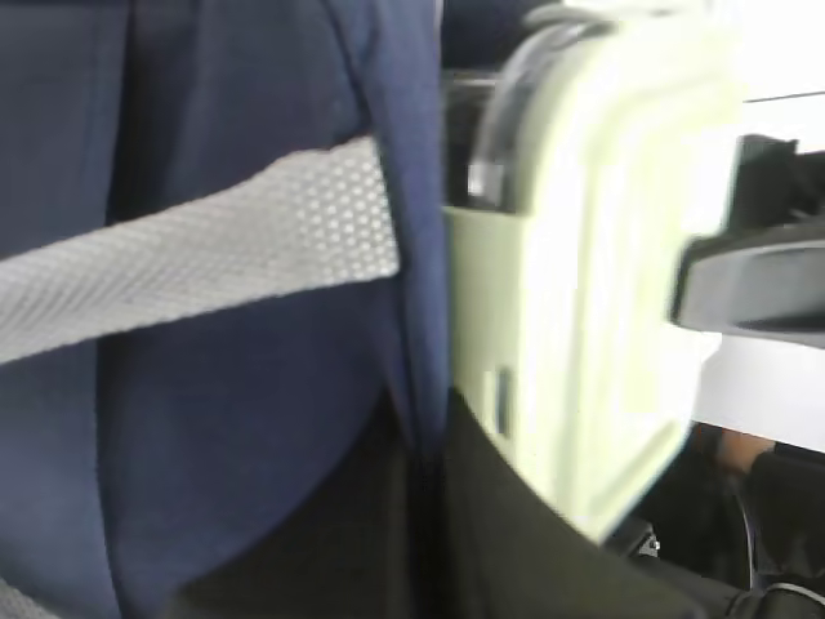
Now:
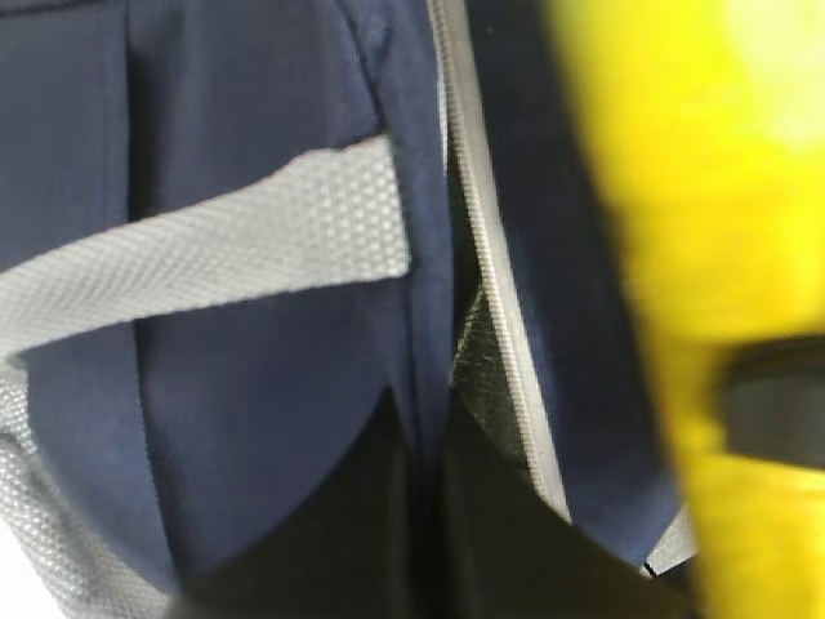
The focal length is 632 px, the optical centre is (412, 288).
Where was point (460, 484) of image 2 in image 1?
on the gripper
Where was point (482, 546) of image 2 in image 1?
on the gripper
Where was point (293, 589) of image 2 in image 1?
on the gripper
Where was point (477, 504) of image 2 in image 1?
on the gripper
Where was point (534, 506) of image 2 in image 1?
on the gripper
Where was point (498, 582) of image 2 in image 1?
on the gripper
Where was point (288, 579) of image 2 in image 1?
on the gripper
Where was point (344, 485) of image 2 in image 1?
on the gripper
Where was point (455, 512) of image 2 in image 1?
on the gripper
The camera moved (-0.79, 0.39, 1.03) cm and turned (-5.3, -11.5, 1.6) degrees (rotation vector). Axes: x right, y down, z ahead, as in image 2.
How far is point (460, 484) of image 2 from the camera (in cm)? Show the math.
Match in image 1: it moves with the camera, so can't triangulate
Depth ≈ 8.3 cm
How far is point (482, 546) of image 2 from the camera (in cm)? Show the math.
Match in image 1: it moves with the camera, so can't triangulate
Depth ≈ 6.8 cm
